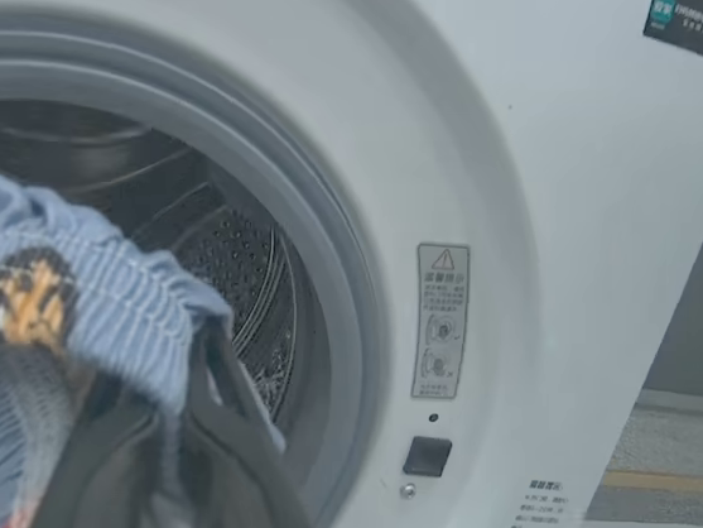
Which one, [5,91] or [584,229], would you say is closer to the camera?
[5,91]

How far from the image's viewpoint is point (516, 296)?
31.1 centimetres

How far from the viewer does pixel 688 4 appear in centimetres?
28.1

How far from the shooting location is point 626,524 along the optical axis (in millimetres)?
1342

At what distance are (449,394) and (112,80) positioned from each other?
221mm

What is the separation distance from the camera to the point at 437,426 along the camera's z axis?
1.099 feet

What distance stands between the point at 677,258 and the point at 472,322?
0.323 ft

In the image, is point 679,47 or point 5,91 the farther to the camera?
point 679,47

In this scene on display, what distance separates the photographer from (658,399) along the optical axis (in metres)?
1.71

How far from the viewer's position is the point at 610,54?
0.28m

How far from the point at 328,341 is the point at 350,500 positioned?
0.10 meters

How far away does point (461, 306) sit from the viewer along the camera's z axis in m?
0.32

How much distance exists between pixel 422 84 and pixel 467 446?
18.7 cm

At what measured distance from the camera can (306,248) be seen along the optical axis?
0.27 metres

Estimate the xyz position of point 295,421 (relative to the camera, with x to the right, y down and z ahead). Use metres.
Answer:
(-0.029, 0.084, 0.332)

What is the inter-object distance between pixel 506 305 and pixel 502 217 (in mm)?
44

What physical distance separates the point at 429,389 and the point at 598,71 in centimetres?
15.9

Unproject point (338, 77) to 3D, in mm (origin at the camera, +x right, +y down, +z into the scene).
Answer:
(-5, -73, 251)

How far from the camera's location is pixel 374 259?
0.29 metres

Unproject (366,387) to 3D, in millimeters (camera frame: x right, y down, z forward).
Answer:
(7, 59, 307)
